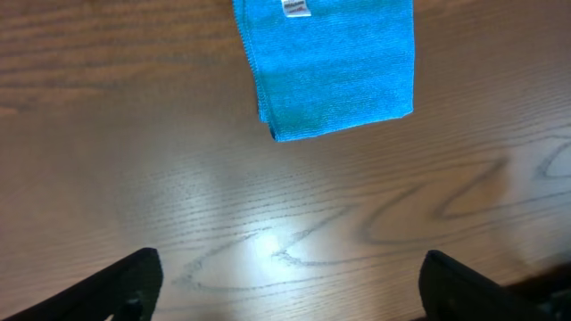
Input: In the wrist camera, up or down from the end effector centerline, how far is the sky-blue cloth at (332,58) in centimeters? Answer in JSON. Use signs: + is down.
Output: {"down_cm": -4.0}
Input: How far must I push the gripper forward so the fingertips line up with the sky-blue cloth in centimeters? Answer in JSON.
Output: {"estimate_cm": 20.6}
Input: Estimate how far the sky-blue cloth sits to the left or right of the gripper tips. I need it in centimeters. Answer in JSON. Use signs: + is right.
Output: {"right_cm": 4.1}
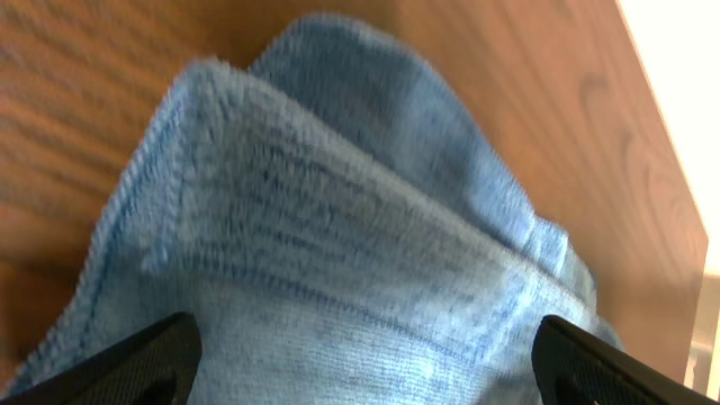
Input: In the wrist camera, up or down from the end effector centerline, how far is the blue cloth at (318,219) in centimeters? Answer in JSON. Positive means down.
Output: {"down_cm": -1.9}
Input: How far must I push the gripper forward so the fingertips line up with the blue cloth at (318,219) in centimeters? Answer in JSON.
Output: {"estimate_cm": 2.6}
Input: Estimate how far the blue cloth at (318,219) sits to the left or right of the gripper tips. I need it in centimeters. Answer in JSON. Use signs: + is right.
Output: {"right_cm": -1.2}
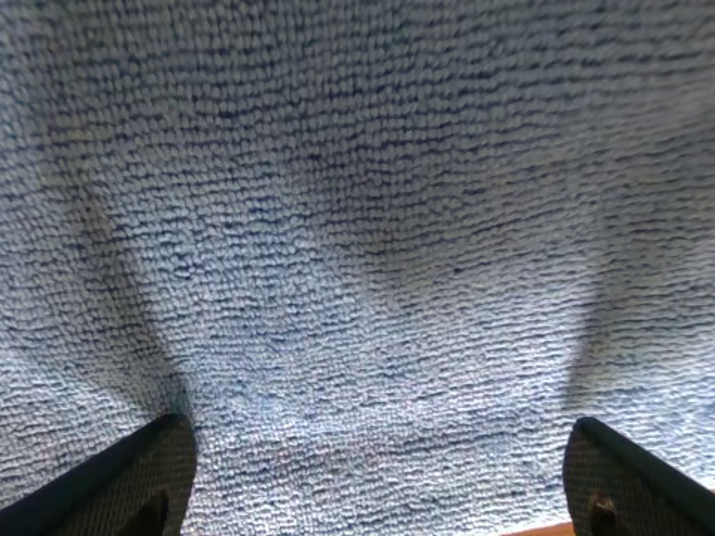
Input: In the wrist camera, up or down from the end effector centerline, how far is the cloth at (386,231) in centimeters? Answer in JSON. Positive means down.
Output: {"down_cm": -4.1}
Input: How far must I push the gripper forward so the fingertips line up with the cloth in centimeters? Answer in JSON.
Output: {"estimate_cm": 0.7}
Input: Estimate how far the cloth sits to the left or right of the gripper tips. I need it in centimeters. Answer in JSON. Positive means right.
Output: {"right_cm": 0.3}
